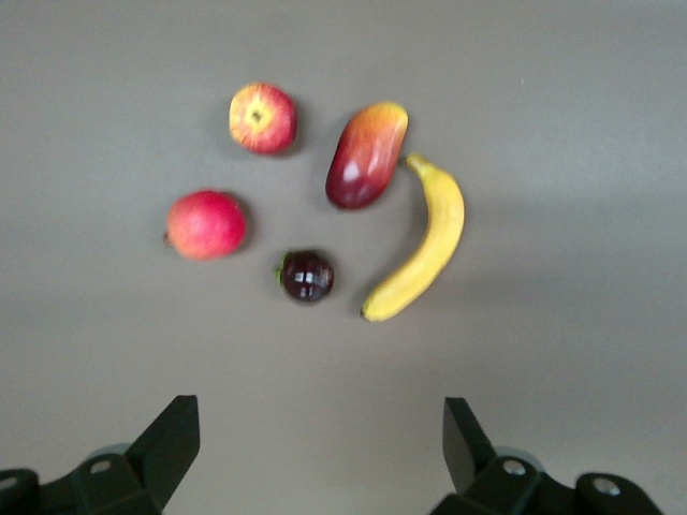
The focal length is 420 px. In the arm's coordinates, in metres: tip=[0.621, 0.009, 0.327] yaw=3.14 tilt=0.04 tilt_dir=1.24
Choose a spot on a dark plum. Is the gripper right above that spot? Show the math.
Dark plum: pixel (307, 275)
Where the gripper would land: (342, 278)
Offset right in the image ≈ -0.035 m
Offset up in the image ≈ 0.013 m
Image right, in the arm's axes = (cos(yaw), sin(yaw)) = (cos(3.14), sin(3.14)) = (-1.000, 0.002)
Image up, in the arm's axes = (-sin(yaw), cos(yaw)) = (-0.002, -1.000)
Move = offset right × image right + offset up × image up = -0.035 × (-1.000, 0.002) + 0.013 × (-0.002, -1.000) = (0.035, -0.013) m
Target = tip + move = (0.621, 0.009) + (0.035, -0.013) = (0.656, -0.004) m
Distance to move = √(0.035² + (-0.013)²) = 0.037 m
Lined up (within 0.02 m)? 0.037 ≥ 0.02, so no
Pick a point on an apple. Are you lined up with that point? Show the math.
Apple: pixel (261, 119)
Where the gripper would land: (342, 278)
Offset right in the image ≈ -0.073 m
Offset up in the image ≈ 0.170 m
Image right, in the arm's axes = (cos(yaw), sin(yaw)) = (cos(3.14), sin(3.14)) = (-1.000, 0.002)
Image up, in the arm's axes = (-sin(yaw), cos(yaw)) = (-0.002, -1.000)
Move = offset right × image right + offset up × image up = -0.073 × (-1.000, 0.002) + 0.170 × (-0.002, -1.000) = (0.073, -0.170) m
Target = tip + move = (0.621, 0.009) + (0.073, -0.170) = (0.694, -0.161) m
Distance to move = √(0.073² + (-0.170)²) = 0.185 m
Lined up (within 0.02 m)? 0.185 ≥ 0.02, so no
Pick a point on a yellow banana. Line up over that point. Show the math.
Yellow banana: pixel (425, 241)
Where the gripper would land: (342, 278)
Offset right in the image ≈ 0.092 m
Offset up in the image ≈ 0.044 m
Image right, in the arm's axes = (cos(yaw), sin(yaw)) = (cos(3.14), sin(3.14)) = (-1.000, 0.002)
Image up, in the arm's axes = (-sin(yaw), cos(yaw)) = (-0.002, -1.000)
Move = offset right × image right + offset up × image up = 0.092 × (-1.000, 0.002) + 0.044 × (-0.002, -1.000) = (-0.092, -0.044) m
Target = tip + move = (0.621, 0.009) + (-0.092, -0.044) = (0.529, -0.035) m
Distance to move = √((-0.092)² + (-0.044)²) = 0.102 m
Lined up already (within 0.02 m)? 0.102 ≥ 0.02, so no
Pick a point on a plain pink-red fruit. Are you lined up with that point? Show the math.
Plain pink-red fruit: pixel (207, 225)
Where the gripper would land: (342, 278)
Offset right in the image ≈ -0.134 m
Offset up in the image ≈ 0.068 m
Image right, in the arm's axes = (cos(yaw), sin(yaw)) = (cos(3.14), sin(3.14)) = (-1.000, 0.002)
Image up, in the arm's axes = (-sin(yaw), cos(yaw)) = (-0.002, -1.000)
Move = offset right × image right + offset up × image up = -0.134 × (-1.000, 0.002) + 0.068 × (-0.002, -1.000) = (0.134, -0.068) m
Target = tip + move = (0.621, 0.009) + (0.134, -0.068) = (0.755, -0.059) m
Distance to move = √(0.134² + (-0.068)²) = 0.150 m
Lined up (within 0.02 m)? 0.150 ≥ 0.02, so no
